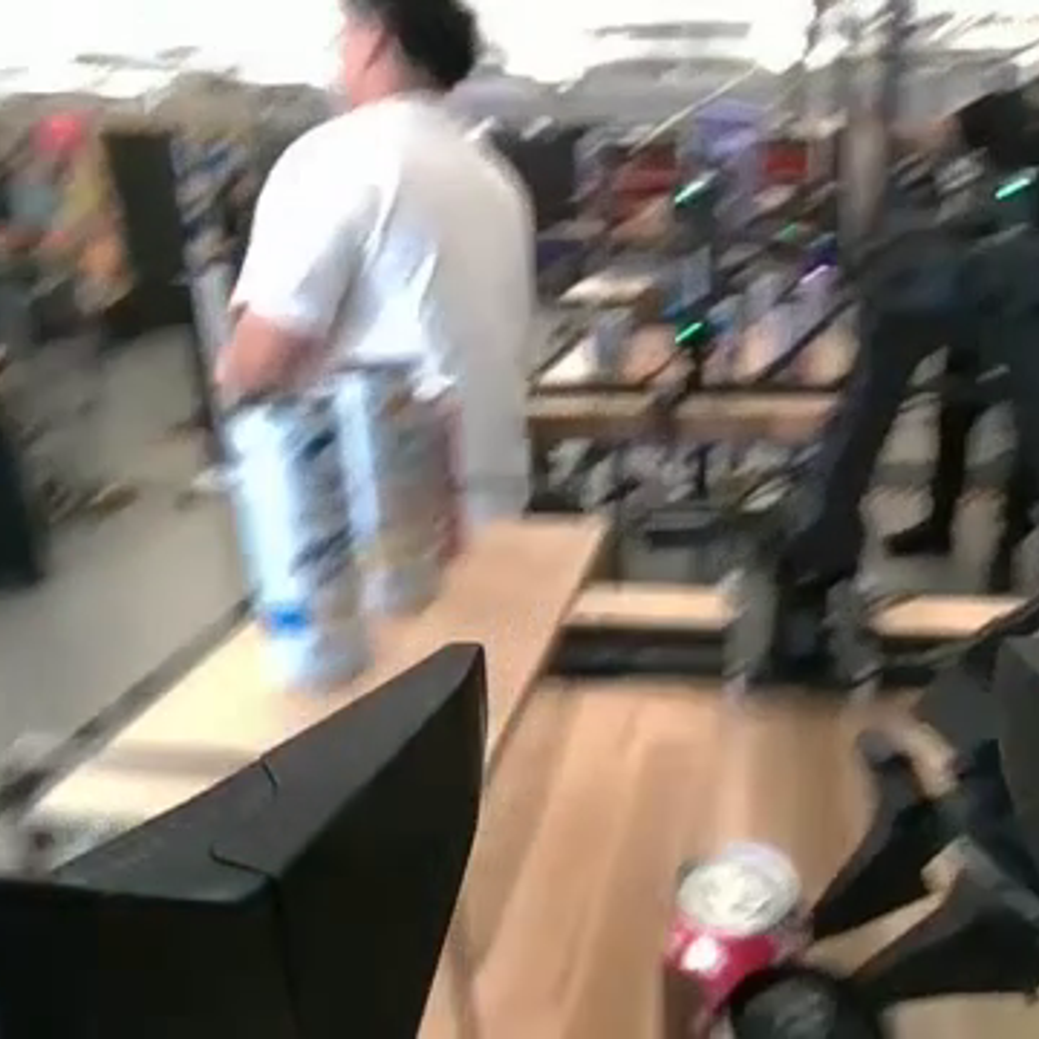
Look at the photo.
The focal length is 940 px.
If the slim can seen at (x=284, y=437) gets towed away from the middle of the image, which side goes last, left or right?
Right.
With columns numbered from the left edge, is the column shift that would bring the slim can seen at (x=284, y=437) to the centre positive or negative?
Positive.
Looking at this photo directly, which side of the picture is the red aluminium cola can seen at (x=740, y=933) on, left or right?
Right.
